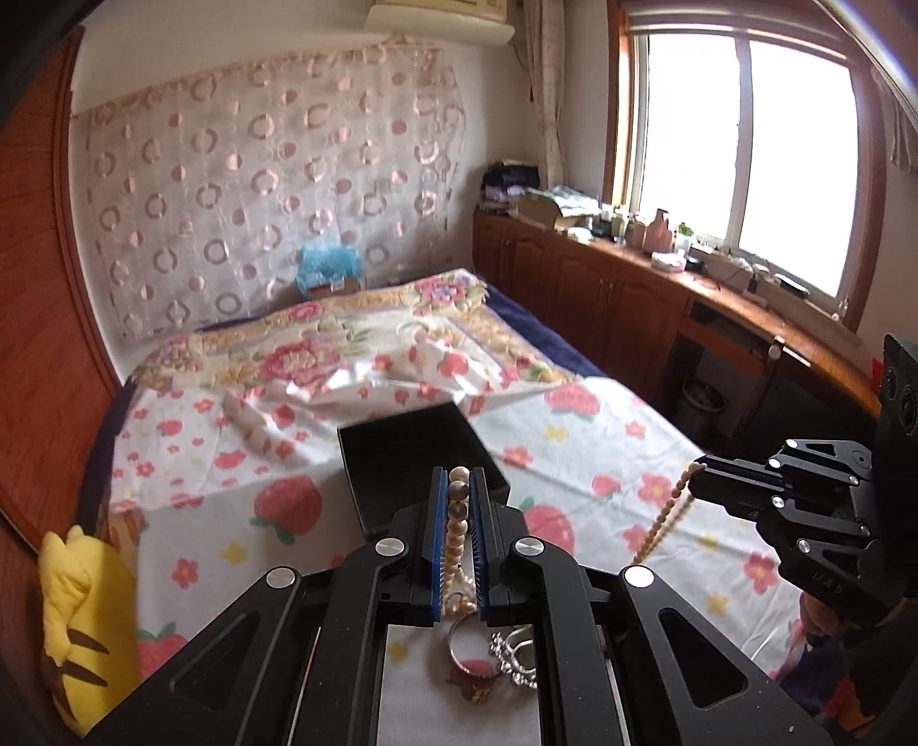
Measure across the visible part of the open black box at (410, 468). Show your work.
Physical span ≈ 13.7 cm
Edges: (349, 486), (485, 448)
Apparent span = √((485 - 349)² + (486 - 448)²) = 141 px
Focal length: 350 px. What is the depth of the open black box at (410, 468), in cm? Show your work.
Distance = focal length × physical span / apparent span = 350 × 13.7 / 141 = 34.0 cm
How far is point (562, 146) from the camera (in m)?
1.693
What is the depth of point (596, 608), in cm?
6.4
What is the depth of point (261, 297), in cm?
173.5
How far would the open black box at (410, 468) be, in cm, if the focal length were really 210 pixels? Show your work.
Distance = focal length × physical span / apparent span = 210 × 13.7 / 141 = 20.4 cm
